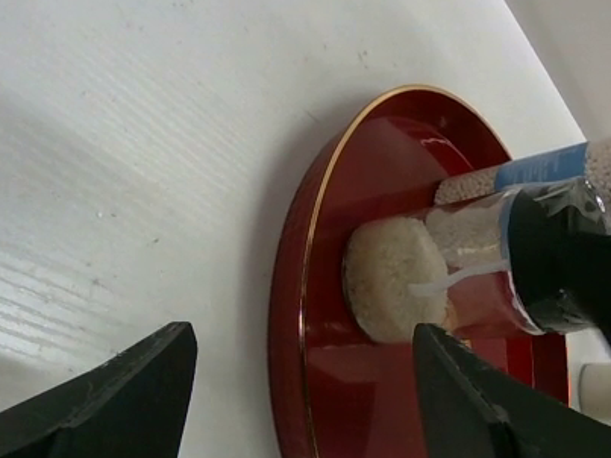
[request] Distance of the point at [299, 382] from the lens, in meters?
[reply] 0.224 meters.
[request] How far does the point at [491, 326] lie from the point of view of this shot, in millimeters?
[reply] 256 millimeters.
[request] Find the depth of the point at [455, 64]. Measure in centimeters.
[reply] 43.5 centimeters.
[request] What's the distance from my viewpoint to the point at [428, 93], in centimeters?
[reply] 33.9 centimeters.
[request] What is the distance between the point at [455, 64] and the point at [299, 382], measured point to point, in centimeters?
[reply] 29.8 centimeters.
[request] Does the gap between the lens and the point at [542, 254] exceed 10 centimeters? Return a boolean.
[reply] True
